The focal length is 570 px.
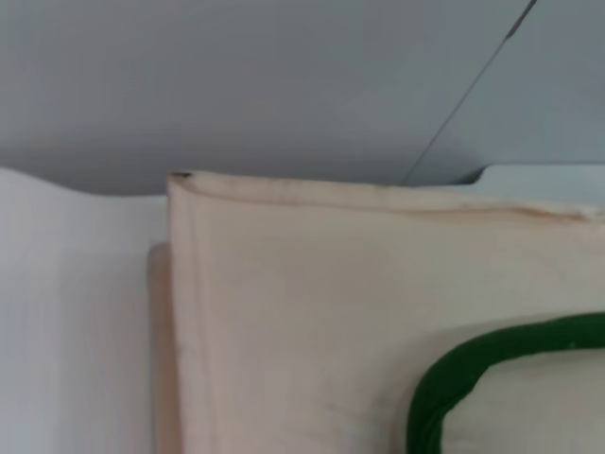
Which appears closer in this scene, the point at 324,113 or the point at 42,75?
the point at 42,75

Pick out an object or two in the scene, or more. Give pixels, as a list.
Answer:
- handle (473, 370)

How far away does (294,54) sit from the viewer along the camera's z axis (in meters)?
0.335

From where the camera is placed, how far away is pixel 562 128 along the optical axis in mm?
483

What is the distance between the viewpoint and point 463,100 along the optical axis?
418 mm

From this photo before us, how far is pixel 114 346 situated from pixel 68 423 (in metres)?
0.043

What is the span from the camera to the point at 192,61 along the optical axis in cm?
31.9

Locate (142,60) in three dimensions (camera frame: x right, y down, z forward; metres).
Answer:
(-0.082, -0.091, 0.310)

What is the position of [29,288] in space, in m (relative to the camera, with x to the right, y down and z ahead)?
(-0.141, 0.031, 0.307)

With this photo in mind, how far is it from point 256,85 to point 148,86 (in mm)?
64

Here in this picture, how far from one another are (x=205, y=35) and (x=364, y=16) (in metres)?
0.089

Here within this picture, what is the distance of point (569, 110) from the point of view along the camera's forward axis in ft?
1.516

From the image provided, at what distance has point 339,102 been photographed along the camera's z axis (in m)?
0.385

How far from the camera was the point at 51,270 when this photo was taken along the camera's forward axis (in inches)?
12.47

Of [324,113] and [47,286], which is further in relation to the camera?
[324,113]

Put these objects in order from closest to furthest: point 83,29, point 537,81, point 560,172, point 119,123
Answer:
point 83,29 → point 119,123 → point 537,81 → point 560,172

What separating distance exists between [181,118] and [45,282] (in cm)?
12.5

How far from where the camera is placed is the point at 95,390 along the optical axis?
0.293 metres
